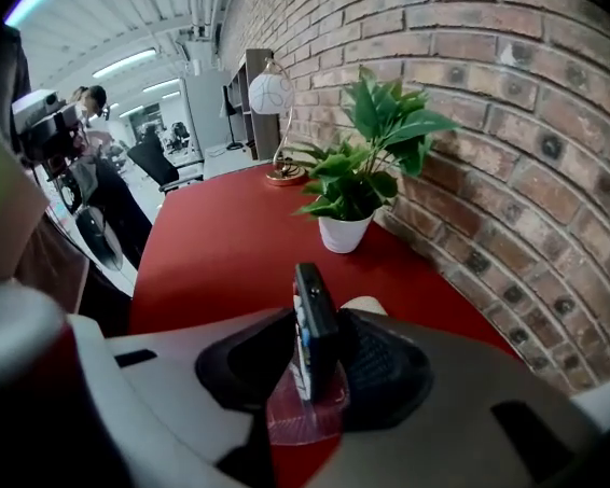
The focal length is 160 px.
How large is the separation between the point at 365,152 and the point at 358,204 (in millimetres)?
81

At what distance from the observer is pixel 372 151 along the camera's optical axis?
201 mm

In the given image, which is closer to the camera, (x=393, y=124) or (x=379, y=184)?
(x=393, y=124)

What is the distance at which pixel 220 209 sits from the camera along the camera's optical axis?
0.465m

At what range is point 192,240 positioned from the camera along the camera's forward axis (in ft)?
1.221

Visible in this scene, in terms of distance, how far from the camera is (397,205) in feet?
1.163

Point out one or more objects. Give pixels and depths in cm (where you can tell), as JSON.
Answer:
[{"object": "dark remote control", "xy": [314, 330], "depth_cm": 8.0}, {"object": "clear holder", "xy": [302, 417]}, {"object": "plant", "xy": [359, 180], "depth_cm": 22.6}]

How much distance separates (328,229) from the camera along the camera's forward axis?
284mm

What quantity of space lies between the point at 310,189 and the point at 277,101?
12.62 inches

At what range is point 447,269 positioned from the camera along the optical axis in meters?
0.287

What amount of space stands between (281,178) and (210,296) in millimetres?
450

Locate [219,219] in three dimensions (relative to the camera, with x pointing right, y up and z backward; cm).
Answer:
(-24.4, 6.7, -42.9)

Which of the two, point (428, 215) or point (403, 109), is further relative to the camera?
point (428, 215)

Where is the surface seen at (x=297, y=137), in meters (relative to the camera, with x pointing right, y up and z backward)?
(-0.038, 0.490, -0.654)

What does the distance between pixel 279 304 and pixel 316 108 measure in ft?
2.018

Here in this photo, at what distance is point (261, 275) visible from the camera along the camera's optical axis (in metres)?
0.301

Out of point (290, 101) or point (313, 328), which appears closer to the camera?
point (313, 328)

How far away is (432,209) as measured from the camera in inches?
10.84
